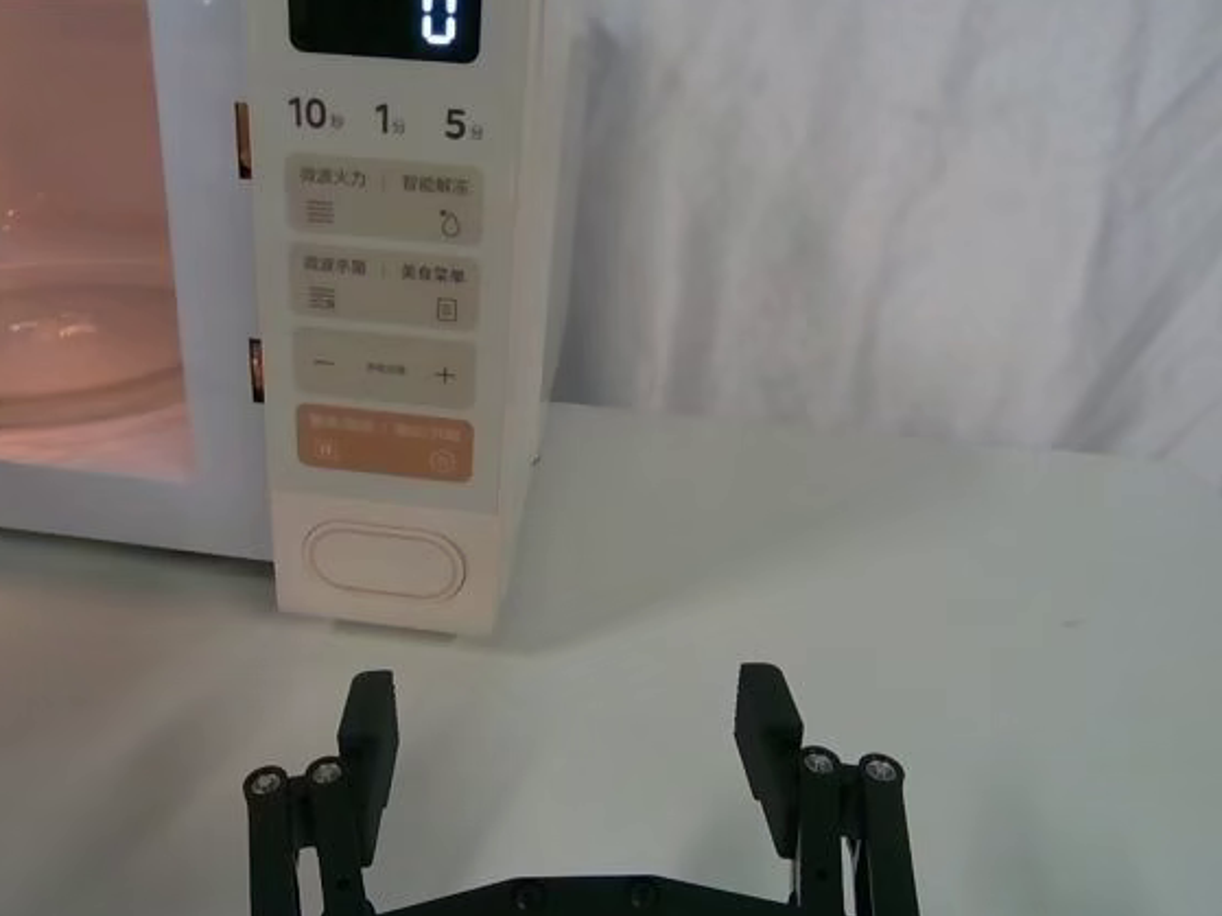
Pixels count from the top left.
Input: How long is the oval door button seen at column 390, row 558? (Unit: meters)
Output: around 0.06 meters
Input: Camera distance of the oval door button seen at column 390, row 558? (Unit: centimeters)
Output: Roughly 30 centimeters from the viewpoint.
